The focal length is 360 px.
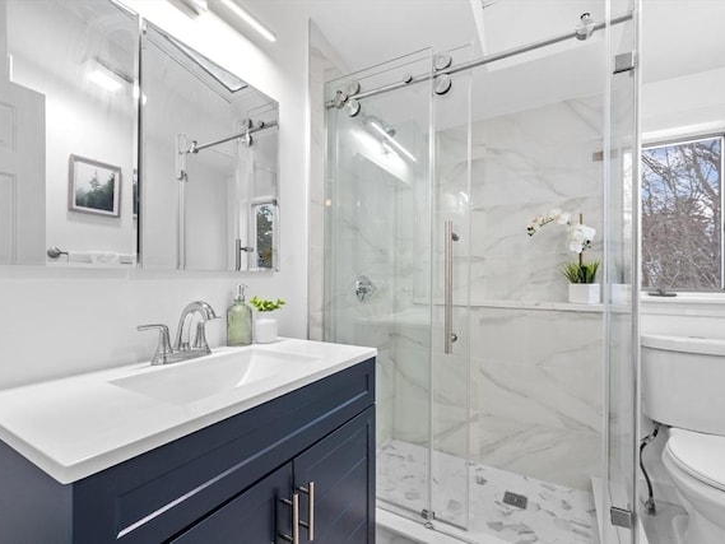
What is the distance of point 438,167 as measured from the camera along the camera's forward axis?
1567mm

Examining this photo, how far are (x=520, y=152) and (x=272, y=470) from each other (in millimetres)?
2192

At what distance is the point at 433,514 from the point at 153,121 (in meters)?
1.75

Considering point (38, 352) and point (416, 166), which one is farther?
point (416, 166)

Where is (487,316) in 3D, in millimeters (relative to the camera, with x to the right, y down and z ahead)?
(737, 263, 2080)

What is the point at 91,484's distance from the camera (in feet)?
1.56

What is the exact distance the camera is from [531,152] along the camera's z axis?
2.16 metres

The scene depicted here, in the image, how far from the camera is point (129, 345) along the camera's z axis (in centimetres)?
99

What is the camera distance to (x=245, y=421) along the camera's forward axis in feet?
2.31

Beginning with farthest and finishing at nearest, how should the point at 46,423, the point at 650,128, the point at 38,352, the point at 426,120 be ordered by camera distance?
the point at 650,128 → the point at 426,120 → the point at 38,352 → the point at 46,423

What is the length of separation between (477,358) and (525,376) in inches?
10.8

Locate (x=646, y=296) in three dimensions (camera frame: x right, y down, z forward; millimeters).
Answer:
(1489, 127, 1828)

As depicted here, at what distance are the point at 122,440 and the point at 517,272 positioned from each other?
210 centimetres

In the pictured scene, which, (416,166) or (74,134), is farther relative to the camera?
(416,166)

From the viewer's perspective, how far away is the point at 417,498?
59.8 inches

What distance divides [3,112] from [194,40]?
62 cm

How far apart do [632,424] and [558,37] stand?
4.77 ft

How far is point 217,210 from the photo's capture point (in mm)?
1232

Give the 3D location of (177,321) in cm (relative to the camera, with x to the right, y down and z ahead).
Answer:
(-56, 15, 111)

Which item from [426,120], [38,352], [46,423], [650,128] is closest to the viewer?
[46,423]

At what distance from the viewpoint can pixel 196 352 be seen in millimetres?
1087

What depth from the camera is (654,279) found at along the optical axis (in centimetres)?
188

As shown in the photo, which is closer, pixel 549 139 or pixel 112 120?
pixel 112 120
